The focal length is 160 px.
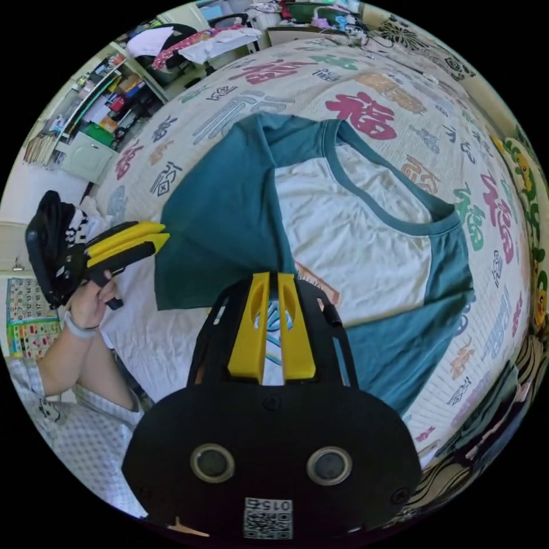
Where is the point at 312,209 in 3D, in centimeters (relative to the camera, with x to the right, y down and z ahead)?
(5.2, -9.5, 20.6)

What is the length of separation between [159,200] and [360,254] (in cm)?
37.5

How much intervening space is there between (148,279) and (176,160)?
25.6cm

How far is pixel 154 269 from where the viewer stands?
251mm

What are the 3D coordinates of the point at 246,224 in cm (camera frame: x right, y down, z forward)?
(-4.0, -7.7, 21.6)

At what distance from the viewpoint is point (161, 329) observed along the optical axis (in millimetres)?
250

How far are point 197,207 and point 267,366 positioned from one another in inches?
10.63

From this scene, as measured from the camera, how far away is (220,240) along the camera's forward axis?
0.726 ft

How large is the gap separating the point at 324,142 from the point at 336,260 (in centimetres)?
19.9

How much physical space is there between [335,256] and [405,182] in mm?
183

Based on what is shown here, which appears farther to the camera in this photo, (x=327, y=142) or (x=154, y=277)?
(x=154, y=277)

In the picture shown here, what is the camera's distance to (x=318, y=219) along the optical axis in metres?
0.205

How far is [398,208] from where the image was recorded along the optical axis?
0.600ft

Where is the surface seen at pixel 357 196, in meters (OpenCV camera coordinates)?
(0.118, -0.118, 0.194)

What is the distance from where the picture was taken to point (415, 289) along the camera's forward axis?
178 millimetres

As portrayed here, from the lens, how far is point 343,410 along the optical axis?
41 millimetres

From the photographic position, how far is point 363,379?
0.618 ft

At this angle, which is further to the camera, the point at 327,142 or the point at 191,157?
the point at 191,157

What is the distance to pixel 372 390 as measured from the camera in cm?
18.3

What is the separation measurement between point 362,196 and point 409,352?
242mm

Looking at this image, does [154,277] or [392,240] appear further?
[154,277]
